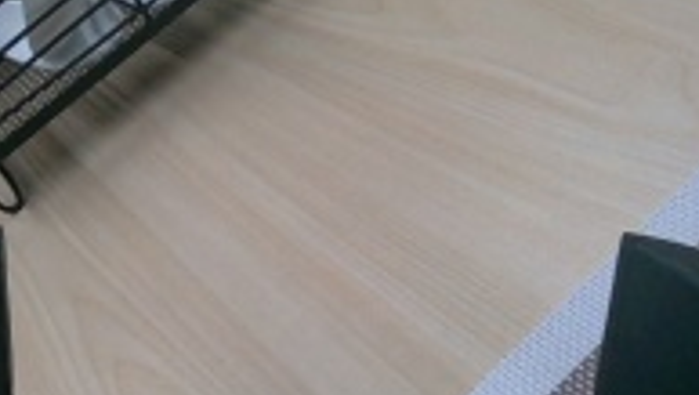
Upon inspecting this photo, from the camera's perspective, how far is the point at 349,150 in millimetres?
278

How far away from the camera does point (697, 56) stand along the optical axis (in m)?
0.253

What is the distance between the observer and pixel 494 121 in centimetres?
26.3

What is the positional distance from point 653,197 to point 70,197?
0.719ft

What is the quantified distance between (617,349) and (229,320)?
158 millimetres

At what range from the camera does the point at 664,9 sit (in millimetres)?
271

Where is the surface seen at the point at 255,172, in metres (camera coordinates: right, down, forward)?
(-0.035, -0.009, 0.288)

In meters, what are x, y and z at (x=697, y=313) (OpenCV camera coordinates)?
(0.036, 0.012, 0.088)

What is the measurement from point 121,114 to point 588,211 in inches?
8.35

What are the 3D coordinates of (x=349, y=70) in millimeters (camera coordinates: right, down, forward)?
(-1, -49, 309)

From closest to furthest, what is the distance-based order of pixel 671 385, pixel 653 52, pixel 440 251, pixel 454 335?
1. pixel 671 385
2. pixel 454 335
3. pixel 440 251
4. pixel 653 52

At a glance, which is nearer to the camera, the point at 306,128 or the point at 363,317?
the point at 363,317

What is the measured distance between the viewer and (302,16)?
0.349m

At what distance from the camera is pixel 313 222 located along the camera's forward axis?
0.260 meters

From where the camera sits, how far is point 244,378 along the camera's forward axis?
22.7 centimetres

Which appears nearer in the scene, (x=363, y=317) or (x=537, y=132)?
(x=363, y=317)

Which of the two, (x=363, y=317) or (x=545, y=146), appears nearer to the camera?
(x=363, y=317)

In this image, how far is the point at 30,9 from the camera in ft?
0.975

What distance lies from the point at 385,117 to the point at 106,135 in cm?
13.5

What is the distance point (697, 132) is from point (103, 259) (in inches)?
7.79

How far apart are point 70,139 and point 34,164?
0.067 feet

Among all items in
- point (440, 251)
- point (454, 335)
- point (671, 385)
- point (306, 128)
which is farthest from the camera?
point (306, 128)

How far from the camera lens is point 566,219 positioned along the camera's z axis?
22.8 centimetres
